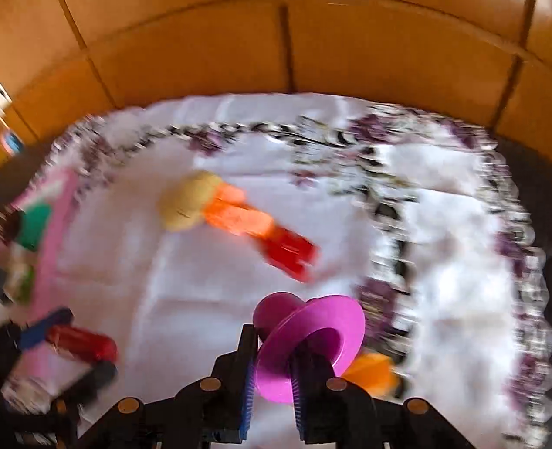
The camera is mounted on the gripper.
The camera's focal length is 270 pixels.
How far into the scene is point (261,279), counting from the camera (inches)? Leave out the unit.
8.8
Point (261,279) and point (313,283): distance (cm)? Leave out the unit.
4.4
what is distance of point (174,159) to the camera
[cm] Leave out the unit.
32.1
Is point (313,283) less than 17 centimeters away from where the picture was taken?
no
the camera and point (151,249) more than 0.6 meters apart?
no
